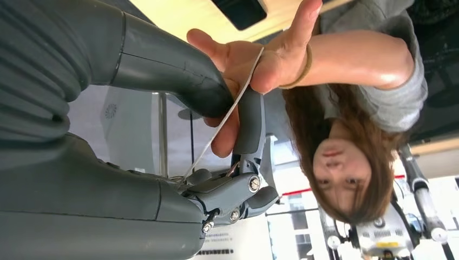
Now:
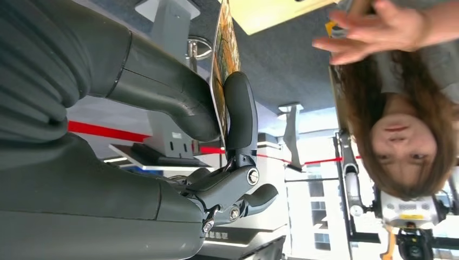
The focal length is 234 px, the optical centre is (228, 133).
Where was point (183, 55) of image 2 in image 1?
hidden
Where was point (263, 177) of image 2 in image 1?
hidden
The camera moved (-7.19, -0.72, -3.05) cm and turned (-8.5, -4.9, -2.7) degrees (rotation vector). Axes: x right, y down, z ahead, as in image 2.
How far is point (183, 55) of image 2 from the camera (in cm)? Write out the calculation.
Match in image 1: hidden, so can't triangulate
Estimated depth ~ 146.5 cm
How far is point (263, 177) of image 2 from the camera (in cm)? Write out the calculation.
Match in image 1: hidden, so can't triangulate
Estimated depth ~ 581.4 cm
